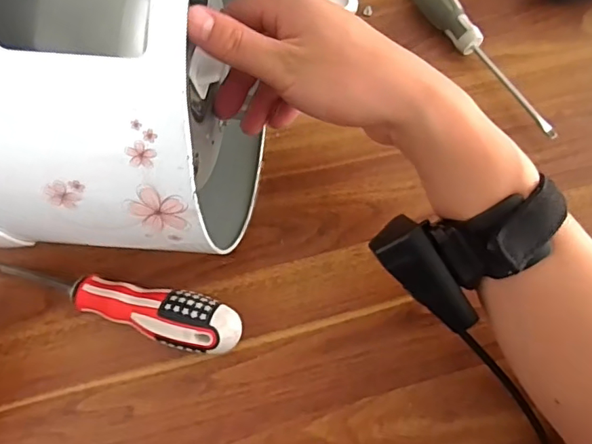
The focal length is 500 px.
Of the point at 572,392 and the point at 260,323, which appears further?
the point at 260,323

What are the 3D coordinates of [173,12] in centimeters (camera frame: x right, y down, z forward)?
(-4.7, -8.1, 19.4)

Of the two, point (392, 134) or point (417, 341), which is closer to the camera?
point (392, 134)

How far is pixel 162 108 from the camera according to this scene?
205mm

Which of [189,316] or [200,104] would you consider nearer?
[200,104]

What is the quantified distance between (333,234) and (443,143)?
0.14 metres

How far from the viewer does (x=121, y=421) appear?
1.131 feet

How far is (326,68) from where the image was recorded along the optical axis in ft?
0.81

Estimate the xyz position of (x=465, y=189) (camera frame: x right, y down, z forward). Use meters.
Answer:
(0.087, -0.017, 0.251)

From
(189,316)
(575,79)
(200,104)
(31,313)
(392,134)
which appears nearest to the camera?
(392,134)

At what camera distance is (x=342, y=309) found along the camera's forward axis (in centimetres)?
35.8

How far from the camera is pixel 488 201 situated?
24.8 cm

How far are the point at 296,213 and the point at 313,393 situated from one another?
0.13m

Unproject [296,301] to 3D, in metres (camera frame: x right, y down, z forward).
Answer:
(0.001, 0.056, 0.362)

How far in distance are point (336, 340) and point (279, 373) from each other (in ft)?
0.15

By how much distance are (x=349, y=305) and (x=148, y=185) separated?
18.4 cm

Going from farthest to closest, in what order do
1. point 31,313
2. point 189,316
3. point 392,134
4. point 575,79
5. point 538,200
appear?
1. point 575,79
2. point 31,313
3. point 189,316
4. point 392,134
5. point 538,200

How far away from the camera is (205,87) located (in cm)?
29.2

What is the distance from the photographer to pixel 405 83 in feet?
0.80

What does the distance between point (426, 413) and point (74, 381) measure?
237 millimetres

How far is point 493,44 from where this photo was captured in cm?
42.5

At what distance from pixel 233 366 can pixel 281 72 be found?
0.20 meters

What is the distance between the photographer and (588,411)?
25.6 centimetres
